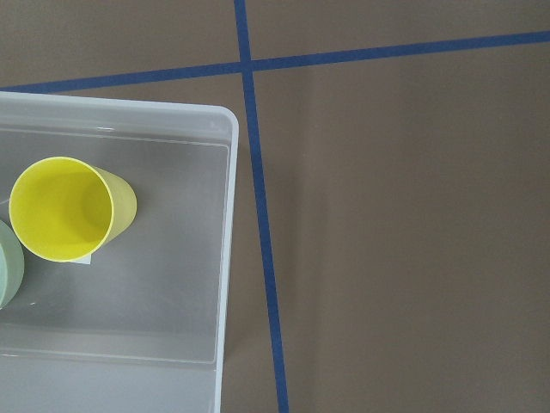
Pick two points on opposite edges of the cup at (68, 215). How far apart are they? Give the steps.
True span ≈ 8.4 cm
Edges: (50, 261), (89, 164)
Apparent span = √((89 − 50)² + (261 − 164)²) = 105 px
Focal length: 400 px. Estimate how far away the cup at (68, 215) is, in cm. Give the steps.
Depth = focal length × true span ÷ apparent span = 400 × 8.4 ÷ 105 = 32.0 cm
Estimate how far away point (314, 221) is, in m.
0.375
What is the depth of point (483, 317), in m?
0.382
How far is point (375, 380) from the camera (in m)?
0.384
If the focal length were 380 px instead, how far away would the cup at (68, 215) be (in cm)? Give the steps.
Depth = focal length × true span ÷ apparent span = 380 × 8.4 ÷ 105 = 30.4 cm
